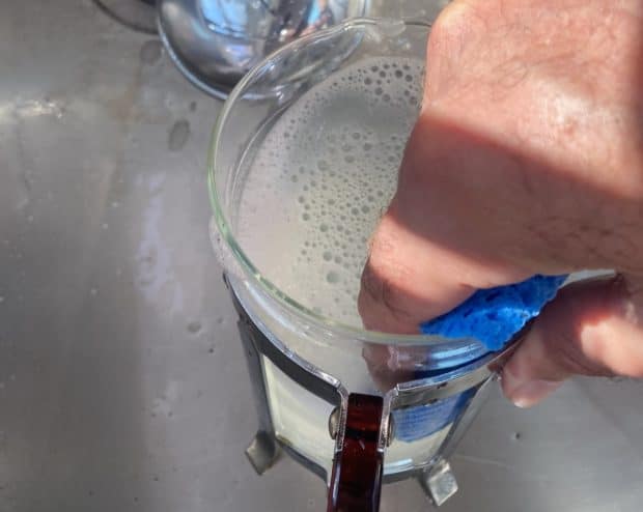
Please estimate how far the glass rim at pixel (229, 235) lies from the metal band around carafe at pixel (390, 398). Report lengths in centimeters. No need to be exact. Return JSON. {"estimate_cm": 8}
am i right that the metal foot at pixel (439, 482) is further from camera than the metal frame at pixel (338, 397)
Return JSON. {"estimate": true}
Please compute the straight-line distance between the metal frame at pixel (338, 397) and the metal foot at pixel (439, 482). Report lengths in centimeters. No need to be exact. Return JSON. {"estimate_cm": 13}
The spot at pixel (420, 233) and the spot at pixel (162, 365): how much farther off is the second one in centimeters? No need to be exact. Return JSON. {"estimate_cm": 22}
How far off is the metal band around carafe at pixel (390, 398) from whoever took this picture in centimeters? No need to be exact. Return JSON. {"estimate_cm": 39}
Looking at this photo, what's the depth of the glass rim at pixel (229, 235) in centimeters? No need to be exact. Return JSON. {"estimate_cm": 37}
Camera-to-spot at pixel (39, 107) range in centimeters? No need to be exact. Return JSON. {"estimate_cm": 60}
